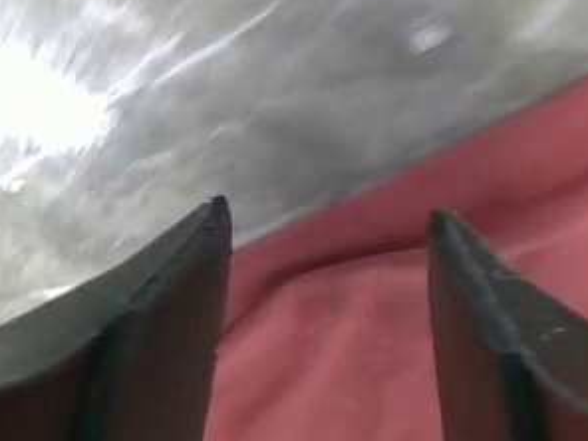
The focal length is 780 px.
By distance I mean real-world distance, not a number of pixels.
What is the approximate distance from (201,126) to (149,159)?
0.045 ft

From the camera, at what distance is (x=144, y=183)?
177 millimetres

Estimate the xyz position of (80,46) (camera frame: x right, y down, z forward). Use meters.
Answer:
(-0.044, -0.036, 0.163)

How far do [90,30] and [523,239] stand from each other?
0.112 metres

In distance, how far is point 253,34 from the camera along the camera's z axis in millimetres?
165

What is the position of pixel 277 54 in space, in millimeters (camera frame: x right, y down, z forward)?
(-4, -36, 167)

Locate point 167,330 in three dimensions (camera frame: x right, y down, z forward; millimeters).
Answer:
(-17, 14, 107)

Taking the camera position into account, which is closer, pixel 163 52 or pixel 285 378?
pixel 163 52

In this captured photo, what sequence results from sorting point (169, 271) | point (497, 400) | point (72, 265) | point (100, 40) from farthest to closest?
1. point (72, 265)
2. point (100, 40)
3. point (169, 271)
4. point (497, 400)

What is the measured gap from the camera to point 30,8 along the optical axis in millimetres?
159

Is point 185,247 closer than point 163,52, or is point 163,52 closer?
point 185,247

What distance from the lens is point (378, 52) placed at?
0.551 ft

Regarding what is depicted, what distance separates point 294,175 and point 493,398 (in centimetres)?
10.4

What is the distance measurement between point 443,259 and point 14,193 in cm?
9.9

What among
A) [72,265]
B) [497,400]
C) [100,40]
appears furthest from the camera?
[72,265]

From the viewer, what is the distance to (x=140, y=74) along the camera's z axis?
0.167 metres

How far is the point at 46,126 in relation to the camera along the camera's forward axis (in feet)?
0.558

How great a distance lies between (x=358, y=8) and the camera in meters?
0.164

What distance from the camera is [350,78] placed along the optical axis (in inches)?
6.70

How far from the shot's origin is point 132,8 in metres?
0.161

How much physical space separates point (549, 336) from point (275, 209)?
103mm

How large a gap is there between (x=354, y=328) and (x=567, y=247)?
0.057 meters

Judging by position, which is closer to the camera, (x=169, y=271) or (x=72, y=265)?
(x=169, y=271)
